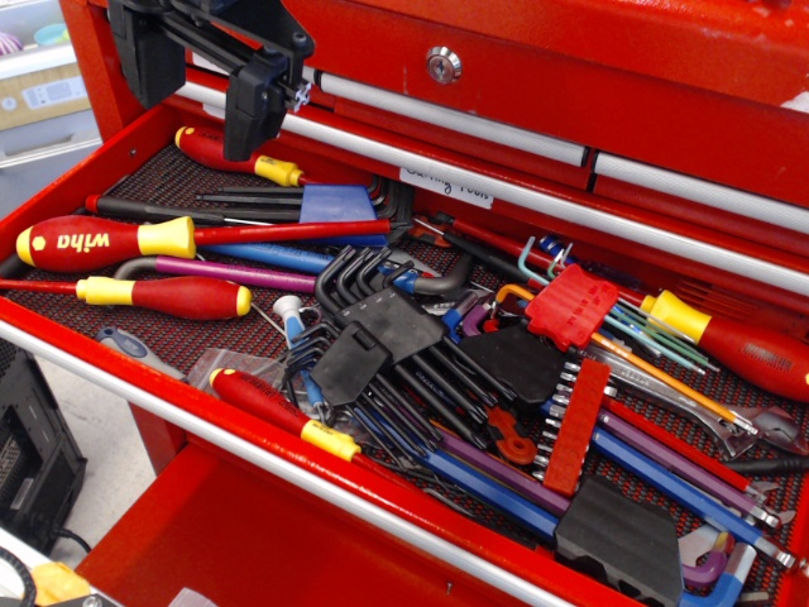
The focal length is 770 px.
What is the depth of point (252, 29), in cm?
27.9
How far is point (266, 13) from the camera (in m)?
0.286
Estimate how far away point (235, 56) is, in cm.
29.6
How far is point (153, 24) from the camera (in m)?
0.309
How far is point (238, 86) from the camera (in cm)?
29.1
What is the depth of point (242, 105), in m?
0.296
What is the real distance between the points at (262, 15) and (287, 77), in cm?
2.4
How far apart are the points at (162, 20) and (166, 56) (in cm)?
2.7
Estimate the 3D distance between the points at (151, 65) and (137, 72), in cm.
0.8
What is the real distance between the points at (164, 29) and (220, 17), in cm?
4.1
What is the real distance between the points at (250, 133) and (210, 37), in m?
0.039
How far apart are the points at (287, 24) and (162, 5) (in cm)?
5.9
